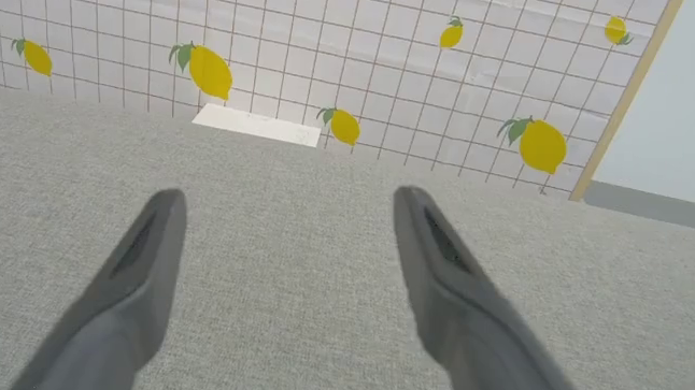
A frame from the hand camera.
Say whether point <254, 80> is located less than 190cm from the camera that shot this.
yep
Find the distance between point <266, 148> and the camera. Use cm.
Estimated at 39.1cm.
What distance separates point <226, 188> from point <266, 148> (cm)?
Estimated: 6.8cm.
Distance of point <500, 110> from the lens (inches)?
About 33.3in.
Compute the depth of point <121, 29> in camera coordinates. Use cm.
Roughly 80.4cm.
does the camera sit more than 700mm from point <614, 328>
nope
